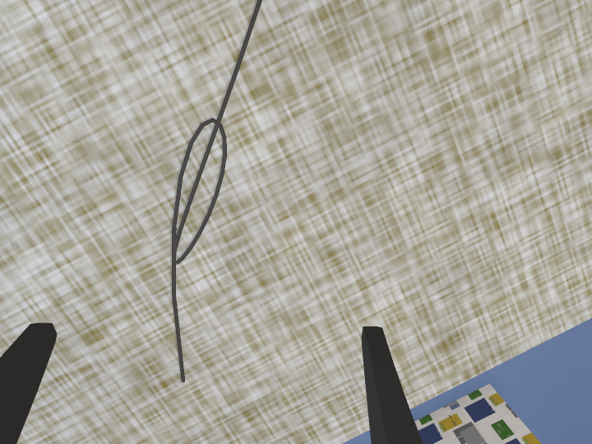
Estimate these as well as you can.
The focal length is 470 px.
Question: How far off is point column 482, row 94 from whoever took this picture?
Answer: 38.6 centimeters.

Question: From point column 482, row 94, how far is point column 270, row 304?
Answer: 25.0 centimeters.

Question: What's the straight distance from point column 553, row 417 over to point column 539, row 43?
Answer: 156.8 centimeters.

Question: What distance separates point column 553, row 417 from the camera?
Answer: 156.5 centimeters.

